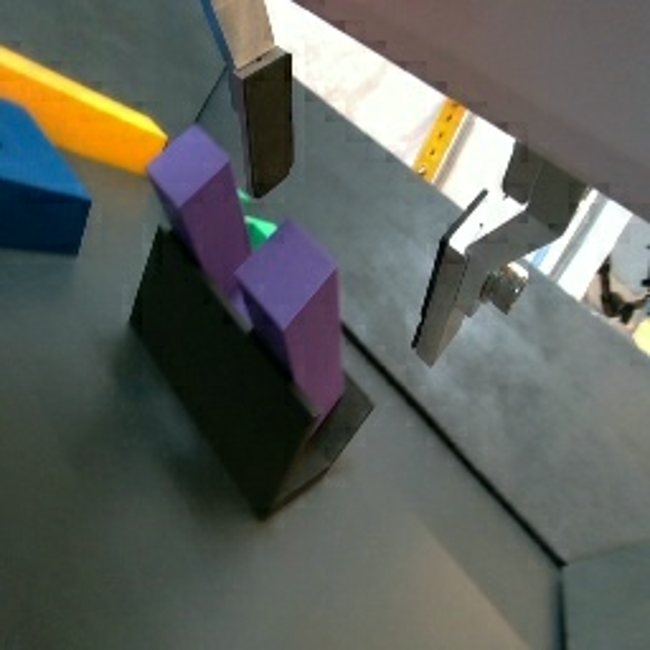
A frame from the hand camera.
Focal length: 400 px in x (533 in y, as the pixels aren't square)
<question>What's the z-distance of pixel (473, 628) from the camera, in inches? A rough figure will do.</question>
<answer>8 in</answer>
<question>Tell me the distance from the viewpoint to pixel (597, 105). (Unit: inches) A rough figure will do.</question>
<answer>2 in</answer>
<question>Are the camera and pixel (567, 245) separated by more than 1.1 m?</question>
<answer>Nope</answer>
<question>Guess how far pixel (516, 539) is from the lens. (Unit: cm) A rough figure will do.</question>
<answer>31 cm</answer>
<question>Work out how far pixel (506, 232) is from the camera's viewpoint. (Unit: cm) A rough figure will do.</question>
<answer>9 cm</answer>
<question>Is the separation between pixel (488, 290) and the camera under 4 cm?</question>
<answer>Nope</answer>
